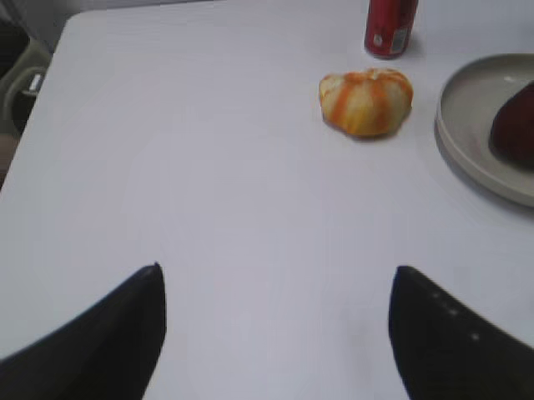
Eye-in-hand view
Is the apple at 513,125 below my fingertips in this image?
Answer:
no
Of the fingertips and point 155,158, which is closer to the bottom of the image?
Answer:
the fingertips
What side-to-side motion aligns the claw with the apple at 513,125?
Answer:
22.4 centimetres right
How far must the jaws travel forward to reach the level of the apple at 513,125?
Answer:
about 28.3 centimetres
